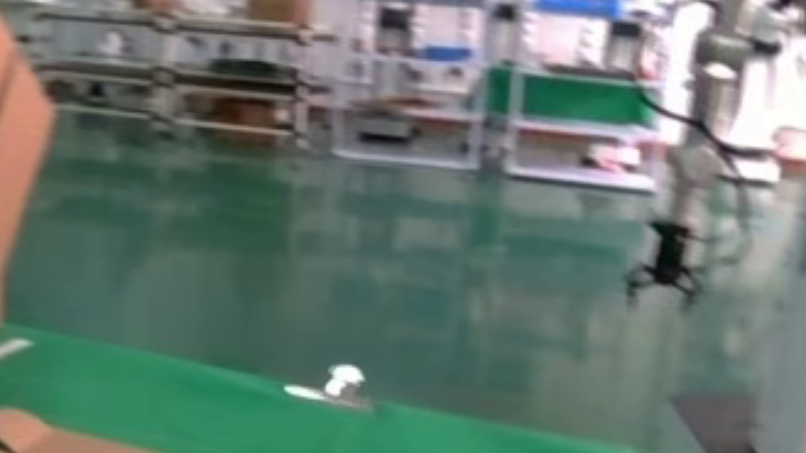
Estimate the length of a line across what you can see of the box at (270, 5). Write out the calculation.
Physical size ≈ 38.3 cm
Opposite edges: (247, 4), (311, 7)
Size in the image = sqrt((311 - 247)^2 + (7 - 4)^2) = 64 px
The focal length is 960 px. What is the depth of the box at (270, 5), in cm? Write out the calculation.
Distance from the camera = focal length * physical size / size in the image = 960 * 38.3 / 64 = 574.5 cm
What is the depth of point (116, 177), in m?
4.854
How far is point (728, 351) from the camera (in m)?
3.187
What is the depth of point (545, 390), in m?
2.792
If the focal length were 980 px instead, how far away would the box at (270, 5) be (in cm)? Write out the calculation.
Distance from the camera = focal length * physical size / size in the image = 980 * 38.3 / 64 = 586.5 cm
